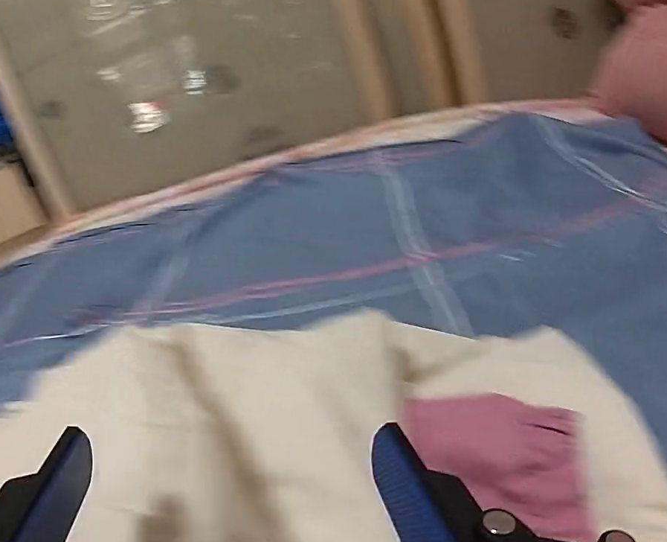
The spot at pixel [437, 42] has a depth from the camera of 36 in.
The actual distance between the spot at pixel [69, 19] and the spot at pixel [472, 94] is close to 35 in.
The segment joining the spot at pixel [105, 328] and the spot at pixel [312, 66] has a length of 28 in.
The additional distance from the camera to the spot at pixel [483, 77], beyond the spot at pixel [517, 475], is 30 in.
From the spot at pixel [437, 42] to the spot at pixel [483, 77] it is 5 in.
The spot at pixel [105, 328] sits 18 in from the camera.
